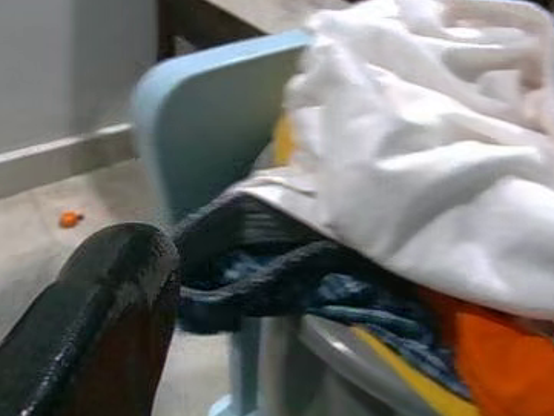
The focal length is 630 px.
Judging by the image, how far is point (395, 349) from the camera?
0.969ft

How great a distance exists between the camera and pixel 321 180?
281 millimetres

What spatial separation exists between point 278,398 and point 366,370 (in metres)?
0.154

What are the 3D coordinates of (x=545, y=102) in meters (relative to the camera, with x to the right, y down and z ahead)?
(0.131, -0.052, 0.296)

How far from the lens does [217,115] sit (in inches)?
16.79

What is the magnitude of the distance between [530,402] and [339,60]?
18.1cm

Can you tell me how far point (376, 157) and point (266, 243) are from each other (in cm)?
7.8

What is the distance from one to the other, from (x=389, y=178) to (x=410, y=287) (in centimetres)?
6.9

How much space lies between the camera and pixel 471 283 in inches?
10.39

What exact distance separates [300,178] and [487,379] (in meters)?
0.123

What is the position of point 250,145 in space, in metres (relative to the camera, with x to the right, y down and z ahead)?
(-0.018, -0.044, 0.449)

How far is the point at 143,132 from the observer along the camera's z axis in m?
0.409

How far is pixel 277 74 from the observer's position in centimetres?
44.6

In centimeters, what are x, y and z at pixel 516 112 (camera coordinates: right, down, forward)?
(11.9, -4.7, 30.1)

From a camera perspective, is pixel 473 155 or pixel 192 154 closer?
pixel 473 155

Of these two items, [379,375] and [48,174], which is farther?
[48,174]

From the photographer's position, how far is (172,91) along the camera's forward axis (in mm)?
406

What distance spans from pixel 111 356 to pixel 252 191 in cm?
23.2

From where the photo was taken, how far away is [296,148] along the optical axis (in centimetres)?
30.9

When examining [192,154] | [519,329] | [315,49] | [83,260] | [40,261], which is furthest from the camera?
[40,261]

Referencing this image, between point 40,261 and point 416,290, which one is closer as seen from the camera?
point 416,290

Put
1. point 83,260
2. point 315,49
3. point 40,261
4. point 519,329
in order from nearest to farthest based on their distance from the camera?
point 83,260
point 519,329
point 315,49
point 40,261

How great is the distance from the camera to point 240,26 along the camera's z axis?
3.347ft
